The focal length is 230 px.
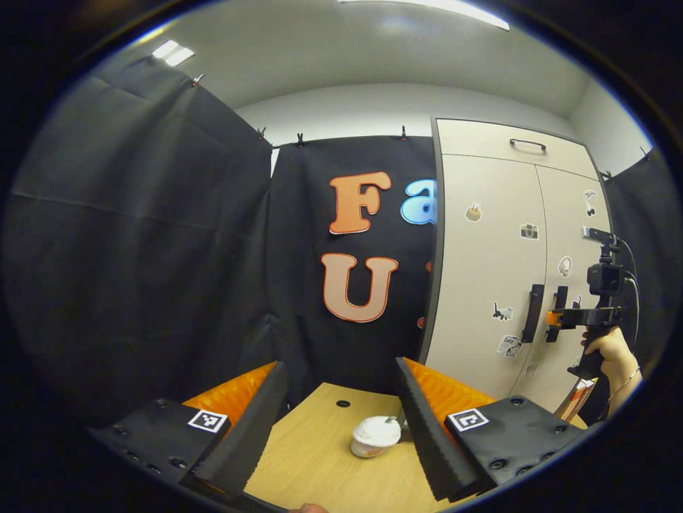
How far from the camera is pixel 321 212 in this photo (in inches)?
43.03

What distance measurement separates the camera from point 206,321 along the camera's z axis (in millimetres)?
671

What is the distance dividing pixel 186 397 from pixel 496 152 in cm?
125.0

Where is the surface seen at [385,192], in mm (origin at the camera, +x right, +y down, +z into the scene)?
(209, -339, 1014)

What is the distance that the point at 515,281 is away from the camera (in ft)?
1.239

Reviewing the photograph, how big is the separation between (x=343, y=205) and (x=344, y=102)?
1397 millimetres

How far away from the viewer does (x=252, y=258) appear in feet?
3.157

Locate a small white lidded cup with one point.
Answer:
[374,436]

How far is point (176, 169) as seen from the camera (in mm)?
535

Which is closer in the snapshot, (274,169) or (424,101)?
(274,169)

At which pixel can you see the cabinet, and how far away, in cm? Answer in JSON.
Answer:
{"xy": [488, 271], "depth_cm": 40.5}

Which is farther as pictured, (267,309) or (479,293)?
(267,309)

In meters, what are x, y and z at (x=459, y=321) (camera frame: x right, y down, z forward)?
(0.249, 0.154, 0.416)

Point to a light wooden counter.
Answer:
(310, 463)

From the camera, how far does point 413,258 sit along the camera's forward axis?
95.5cm

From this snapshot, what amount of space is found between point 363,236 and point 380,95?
159.9 cm

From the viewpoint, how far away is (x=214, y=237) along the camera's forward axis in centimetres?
73.6

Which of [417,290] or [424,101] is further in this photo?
[424,101]

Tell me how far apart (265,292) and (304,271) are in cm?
22.6

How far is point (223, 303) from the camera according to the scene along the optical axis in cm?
76.4
